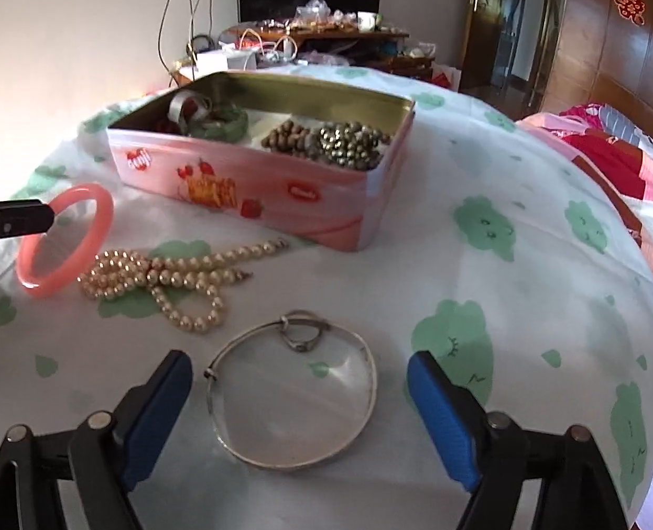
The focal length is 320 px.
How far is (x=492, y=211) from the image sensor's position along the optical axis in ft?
0.67

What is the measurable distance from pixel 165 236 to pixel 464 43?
3.25 m

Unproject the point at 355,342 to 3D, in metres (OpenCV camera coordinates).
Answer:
(0.012, 0.033, 0.134)

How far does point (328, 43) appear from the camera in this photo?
4.265 feet

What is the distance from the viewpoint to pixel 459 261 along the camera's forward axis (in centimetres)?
16.9

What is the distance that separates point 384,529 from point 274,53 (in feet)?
4.59

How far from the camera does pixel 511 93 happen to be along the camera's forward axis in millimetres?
3167

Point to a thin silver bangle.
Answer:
(372, 384)

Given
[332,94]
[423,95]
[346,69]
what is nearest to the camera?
[332,94]

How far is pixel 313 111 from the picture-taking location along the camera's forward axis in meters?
0.27

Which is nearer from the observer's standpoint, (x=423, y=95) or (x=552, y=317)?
(x=552, y=317)

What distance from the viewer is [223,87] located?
0.905 feet

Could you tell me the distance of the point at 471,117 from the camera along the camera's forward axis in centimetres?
32.4

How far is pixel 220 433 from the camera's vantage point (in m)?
0.10

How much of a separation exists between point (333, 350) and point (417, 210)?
113mm

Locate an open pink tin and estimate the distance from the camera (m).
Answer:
(254, 184), 0.160 m

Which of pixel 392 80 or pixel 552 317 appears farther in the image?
pixel 392 80

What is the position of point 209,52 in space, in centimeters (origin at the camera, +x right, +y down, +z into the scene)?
(-42.4, -81.7, 96.9)

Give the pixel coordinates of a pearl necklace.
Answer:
(160, 273)

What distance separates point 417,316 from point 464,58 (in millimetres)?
3218
